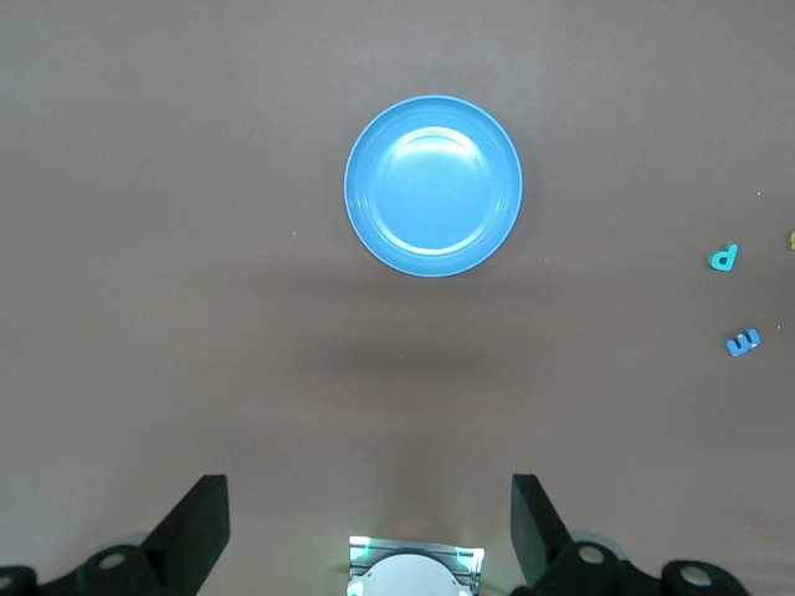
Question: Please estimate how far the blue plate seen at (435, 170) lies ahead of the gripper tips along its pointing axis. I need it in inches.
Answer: It's 15.7 in.

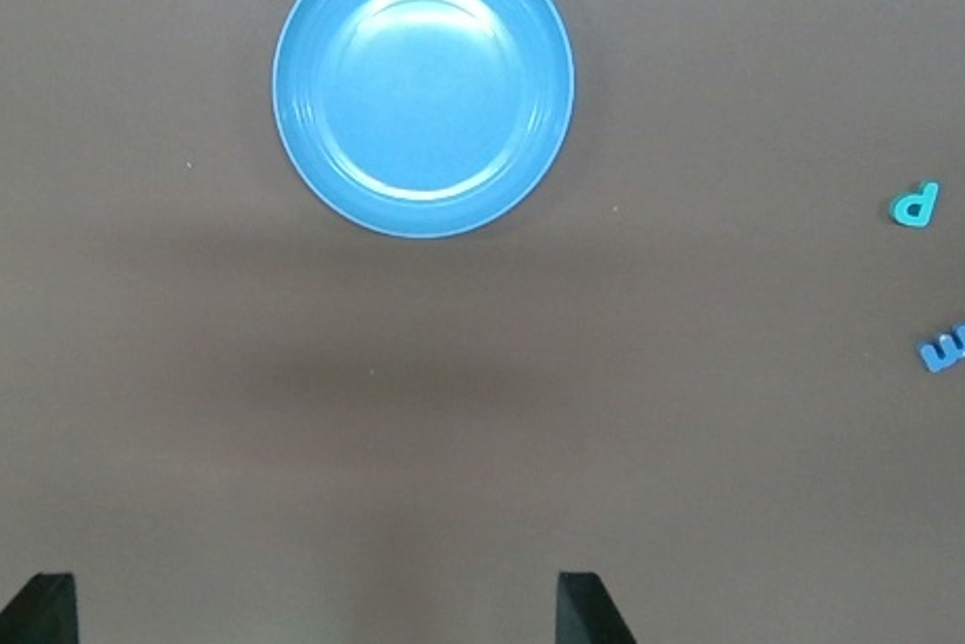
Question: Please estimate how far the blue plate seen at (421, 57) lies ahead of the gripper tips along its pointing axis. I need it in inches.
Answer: It's 15.7 in.

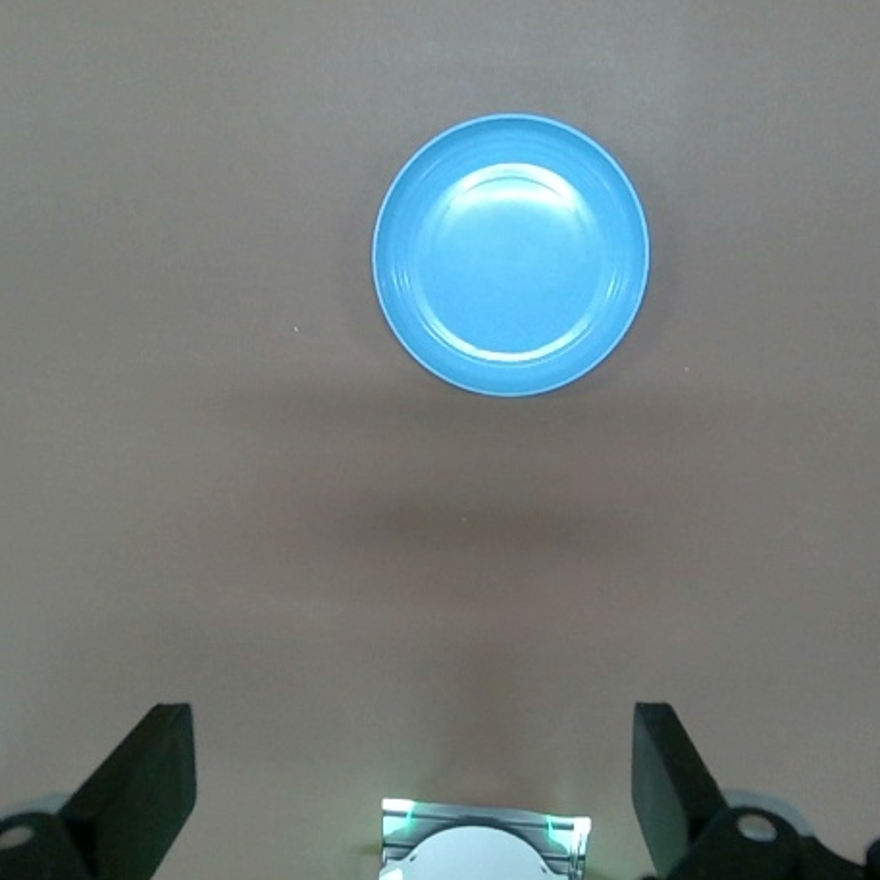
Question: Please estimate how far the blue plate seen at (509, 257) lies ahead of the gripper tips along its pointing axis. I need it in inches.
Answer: It's 15.8 in.

